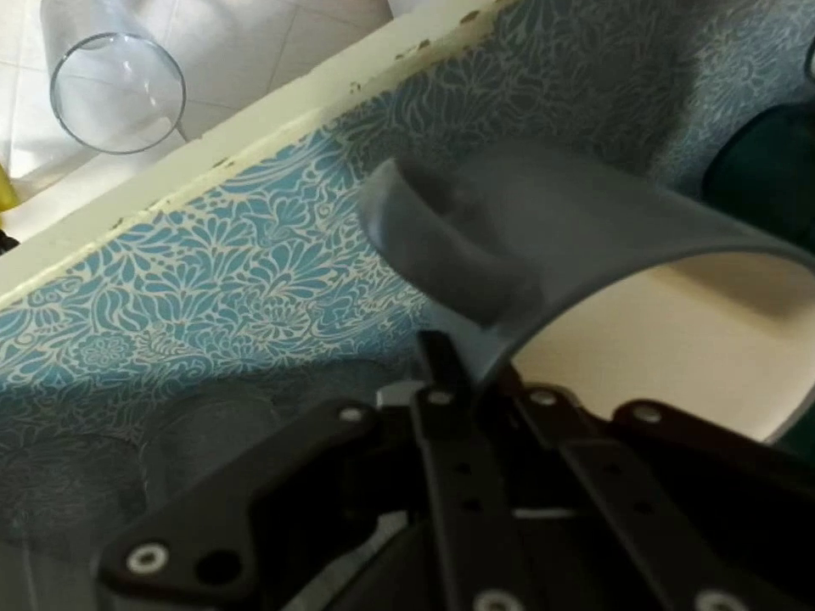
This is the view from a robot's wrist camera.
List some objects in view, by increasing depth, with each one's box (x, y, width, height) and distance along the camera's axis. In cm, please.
clear drinking glass: [140, 359, 265, 252]; 27.7 cm
clear drinking glass: [41, 0, 145, 154]; 42.0 cm

